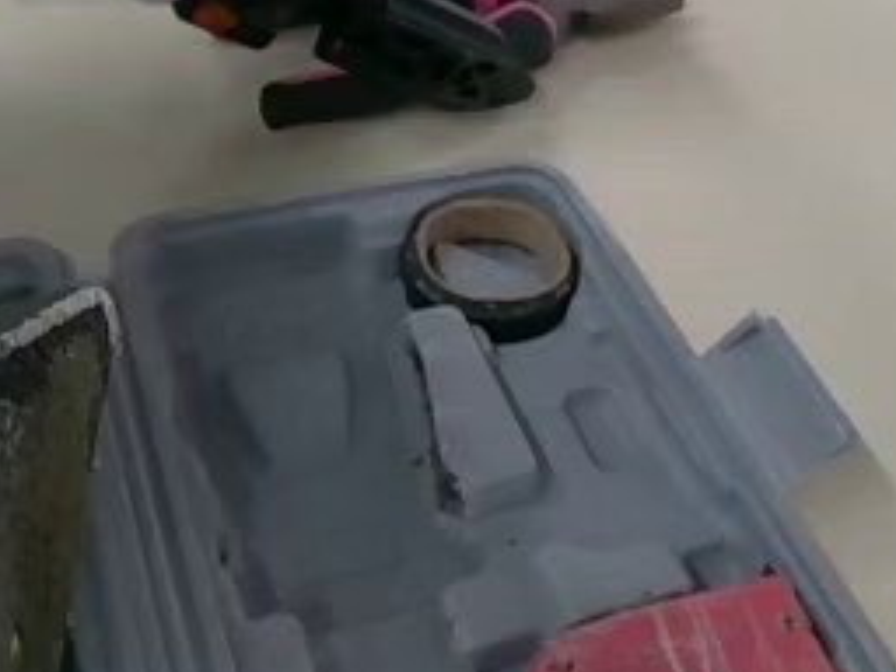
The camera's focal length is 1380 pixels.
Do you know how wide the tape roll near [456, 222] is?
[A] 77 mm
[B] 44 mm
[B] 44 mm
